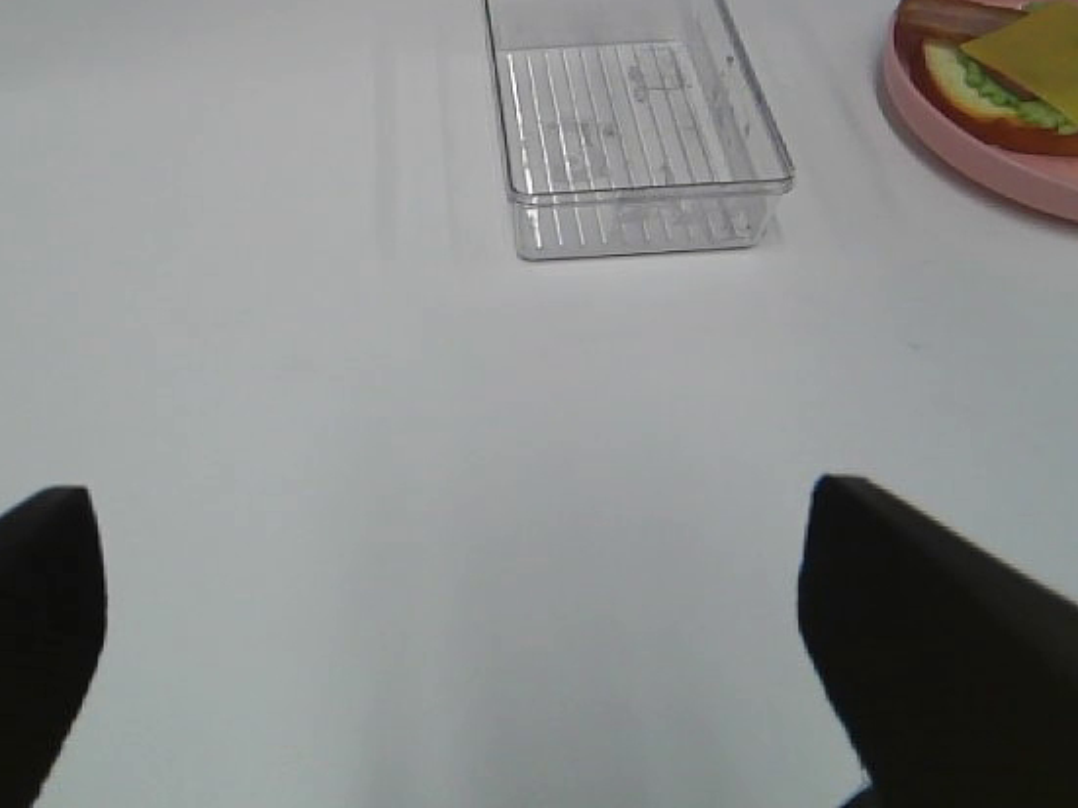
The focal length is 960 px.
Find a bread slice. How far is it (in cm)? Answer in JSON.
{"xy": [990, 122], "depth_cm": 50.5}
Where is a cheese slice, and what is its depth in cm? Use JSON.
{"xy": [1033, 49], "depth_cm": 52.8}
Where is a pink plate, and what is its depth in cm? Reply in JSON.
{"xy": [1043, 182], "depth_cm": 47.2}
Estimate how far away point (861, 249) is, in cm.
48.0
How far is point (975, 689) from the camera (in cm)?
8.7
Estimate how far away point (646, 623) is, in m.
0.359
